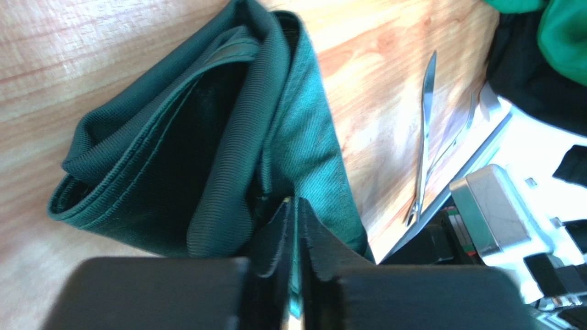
- The cloth at 549,96 right of the gripper? (yes/no)
= yes
- How much approach distance remains between the fingertips and the cloth at 549,96? Measure in centimeters.
= 16.3
